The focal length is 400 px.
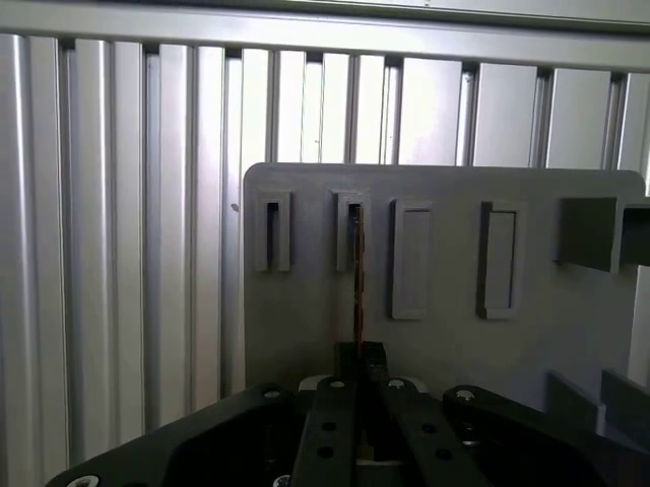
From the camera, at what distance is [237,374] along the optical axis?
211 mm

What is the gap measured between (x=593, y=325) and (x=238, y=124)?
0.213 m

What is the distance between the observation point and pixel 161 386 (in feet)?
0.690

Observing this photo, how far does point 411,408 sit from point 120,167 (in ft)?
0.579

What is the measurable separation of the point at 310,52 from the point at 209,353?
0.531 feet

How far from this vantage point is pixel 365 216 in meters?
0.190

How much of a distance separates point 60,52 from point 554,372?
0.298 meters

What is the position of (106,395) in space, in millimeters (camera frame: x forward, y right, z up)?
(209, -115, -78)

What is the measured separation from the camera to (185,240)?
0.203 metres

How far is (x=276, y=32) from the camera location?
7.67 inches

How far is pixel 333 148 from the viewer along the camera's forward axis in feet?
0.663

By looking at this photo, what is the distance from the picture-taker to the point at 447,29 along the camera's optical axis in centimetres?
20.3

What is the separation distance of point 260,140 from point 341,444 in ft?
0.506

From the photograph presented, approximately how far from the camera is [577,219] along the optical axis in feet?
0.622

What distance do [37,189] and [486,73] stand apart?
0.232 metres

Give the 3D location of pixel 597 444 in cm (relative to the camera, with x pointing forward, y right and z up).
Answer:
(8.5, 5.8, -4.2)

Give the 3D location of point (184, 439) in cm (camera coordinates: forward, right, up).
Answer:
(8.7, -3.1, -4.2)

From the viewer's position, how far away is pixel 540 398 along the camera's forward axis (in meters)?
0.213
